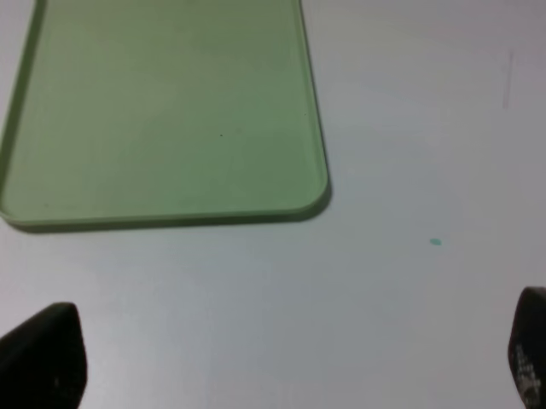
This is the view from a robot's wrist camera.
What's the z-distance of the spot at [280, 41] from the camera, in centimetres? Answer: 49.3 cm
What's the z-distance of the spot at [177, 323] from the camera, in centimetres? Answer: 34.6 cm
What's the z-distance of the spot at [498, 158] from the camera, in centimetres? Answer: 42.7 cm
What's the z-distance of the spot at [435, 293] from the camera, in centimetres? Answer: 36.2 cm
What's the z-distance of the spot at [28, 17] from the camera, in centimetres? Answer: 50.5 cm
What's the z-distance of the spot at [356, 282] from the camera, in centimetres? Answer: 36.5 cm
